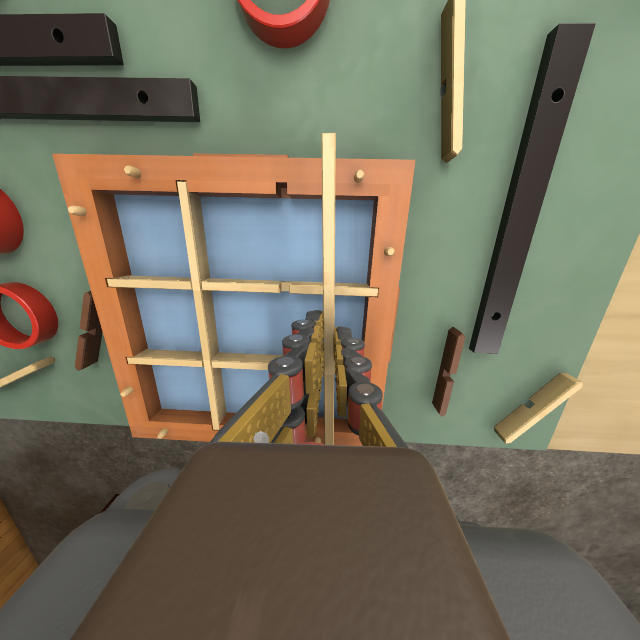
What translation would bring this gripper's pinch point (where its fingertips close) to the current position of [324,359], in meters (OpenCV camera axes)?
(-0.003, 0.010, 0.010)

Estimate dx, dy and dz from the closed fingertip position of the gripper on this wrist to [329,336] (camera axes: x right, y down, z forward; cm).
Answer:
(0.1, -0.8, 0.4)

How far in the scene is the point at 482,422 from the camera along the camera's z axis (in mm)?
278

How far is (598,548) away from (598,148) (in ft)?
8.62

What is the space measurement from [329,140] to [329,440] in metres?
0.21

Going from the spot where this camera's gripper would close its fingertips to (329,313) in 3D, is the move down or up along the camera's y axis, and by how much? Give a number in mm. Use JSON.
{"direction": "up", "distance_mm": 24}

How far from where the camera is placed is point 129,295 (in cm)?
22.7

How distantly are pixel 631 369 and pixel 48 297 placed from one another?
2.099 feet

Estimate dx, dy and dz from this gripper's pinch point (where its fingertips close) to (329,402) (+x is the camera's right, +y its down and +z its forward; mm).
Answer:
(1, 47, 22)

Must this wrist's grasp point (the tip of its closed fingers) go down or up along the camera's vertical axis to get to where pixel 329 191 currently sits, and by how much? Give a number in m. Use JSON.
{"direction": "up", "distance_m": 0.096}

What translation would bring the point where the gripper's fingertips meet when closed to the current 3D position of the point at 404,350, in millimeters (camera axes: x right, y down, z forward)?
(84, 13, 86)

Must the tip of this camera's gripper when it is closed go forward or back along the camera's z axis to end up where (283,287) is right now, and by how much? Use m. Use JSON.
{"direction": "forward", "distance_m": 0.048}

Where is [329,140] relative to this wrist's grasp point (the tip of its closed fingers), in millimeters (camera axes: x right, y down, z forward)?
(-1, -121, -35)

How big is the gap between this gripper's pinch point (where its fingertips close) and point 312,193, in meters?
0.12

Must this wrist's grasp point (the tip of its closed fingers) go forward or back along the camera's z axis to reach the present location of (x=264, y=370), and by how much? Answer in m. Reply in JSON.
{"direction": "forward", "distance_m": 0.088}

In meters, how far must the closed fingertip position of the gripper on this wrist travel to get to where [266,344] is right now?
0.10

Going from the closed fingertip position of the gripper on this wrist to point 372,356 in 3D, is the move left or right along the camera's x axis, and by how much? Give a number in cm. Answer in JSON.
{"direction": "right", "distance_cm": 4.3}

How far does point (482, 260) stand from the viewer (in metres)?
0.22

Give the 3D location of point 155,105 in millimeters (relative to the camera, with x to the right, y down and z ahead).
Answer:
(-130, -169, 186)

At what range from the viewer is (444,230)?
21.4cm
